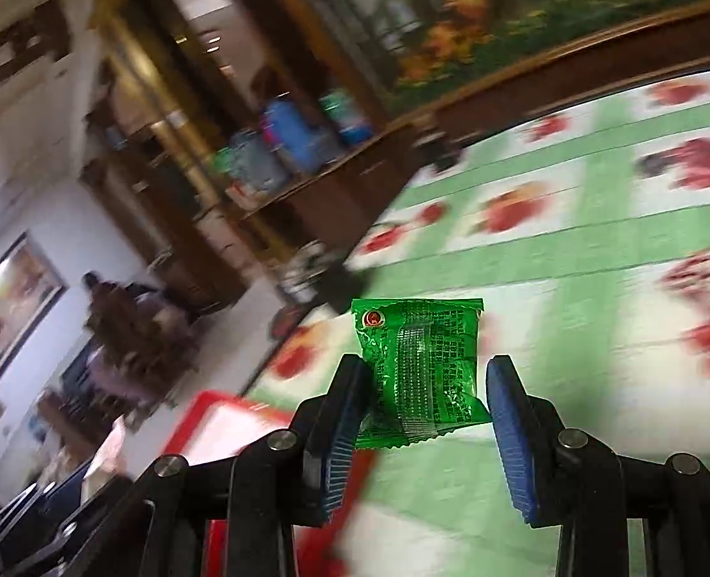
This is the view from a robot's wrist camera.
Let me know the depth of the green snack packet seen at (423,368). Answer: 123 millimetres
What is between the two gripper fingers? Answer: A shiny green packet is between the gripper fingers.
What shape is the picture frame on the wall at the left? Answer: The picture frame looks rectangular.
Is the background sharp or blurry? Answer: Blurry.
